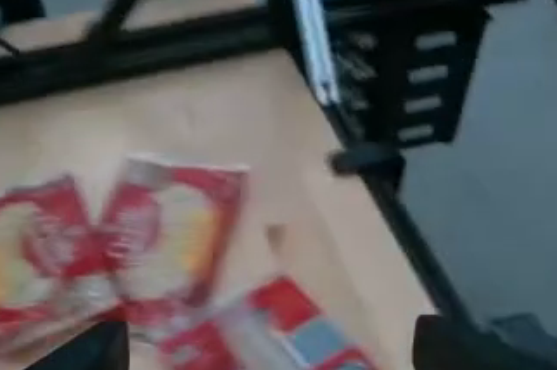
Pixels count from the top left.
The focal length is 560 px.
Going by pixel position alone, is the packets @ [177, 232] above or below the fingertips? above
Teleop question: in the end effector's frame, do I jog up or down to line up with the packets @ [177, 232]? down
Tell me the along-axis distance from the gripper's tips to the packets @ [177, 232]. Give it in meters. 0.310 metres
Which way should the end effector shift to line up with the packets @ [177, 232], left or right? left
